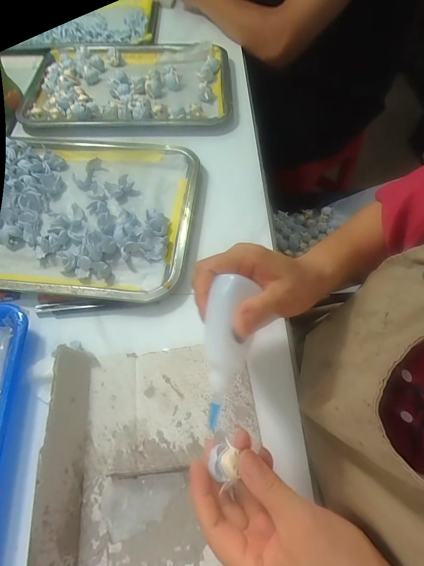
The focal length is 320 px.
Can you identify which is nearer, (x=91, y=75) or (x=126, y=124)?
(x=126, y=124)

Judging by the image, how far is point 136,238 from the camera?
0.39 metres

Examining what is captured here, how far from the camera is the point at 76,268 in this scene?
377 mm

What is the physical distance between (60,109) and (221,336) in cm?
50.5

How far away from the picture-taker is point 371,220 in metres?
0.35

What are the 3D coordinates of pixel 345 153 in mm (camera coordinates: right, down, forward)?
(436, -422, 1050)

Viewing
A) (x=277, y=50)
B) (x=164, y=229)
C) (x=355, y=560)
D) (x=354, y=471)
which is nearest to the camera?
(x=355, y=560)

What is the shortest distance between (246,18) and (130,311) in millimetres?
659

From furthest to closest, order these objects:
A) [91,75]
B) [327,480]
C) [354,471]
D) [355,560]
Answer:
[91,75] > [327,480] > [354,471] > [355,560]

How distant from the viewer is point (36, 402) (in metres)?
0.31

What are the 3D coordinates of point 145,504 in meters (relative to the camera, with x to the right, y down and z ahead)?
(-0.054, 0.179, 0.260)

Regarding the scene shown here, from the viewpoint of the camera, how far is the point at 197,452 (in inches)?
11.13

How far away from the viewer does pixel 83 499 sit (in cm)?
26.2

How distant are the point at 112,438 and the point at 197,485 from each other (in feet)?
0.34

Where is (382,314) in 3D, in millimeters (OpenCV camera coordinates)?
(126, 23, 237)

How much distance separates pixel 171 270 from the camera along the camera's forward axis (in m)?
0.36

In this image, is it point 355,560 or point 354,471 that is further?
point 354,471

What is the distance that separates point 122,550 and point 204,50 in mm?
766

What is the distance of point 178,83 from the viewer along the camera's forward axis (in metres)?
0.58

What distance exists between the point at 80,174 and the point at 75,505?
40.1cm

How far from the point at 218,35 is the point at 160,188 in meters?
0.53

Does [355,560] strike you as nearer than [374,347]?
Yes

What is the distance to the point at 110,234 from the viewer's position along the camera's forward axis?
392mm
